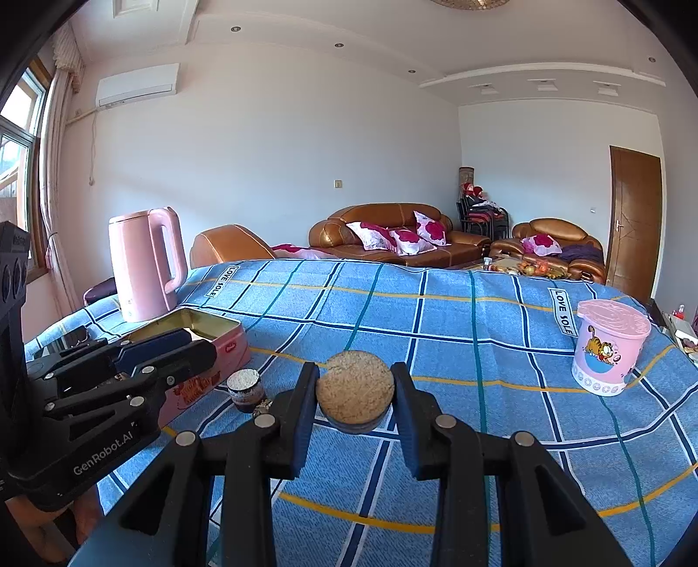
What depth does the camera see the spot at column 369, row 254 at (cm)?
About 222.6cm
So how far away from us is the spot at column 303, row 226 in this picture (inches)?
About 104.9in
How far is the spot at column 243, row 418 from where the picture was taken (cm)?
About 21.6cm
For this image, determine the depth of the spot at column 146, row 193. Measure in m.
About 1.654m
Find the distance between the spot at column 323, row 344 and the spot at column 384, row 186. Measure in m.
About 3.179m
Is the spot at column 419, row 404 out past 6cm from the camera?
Yep
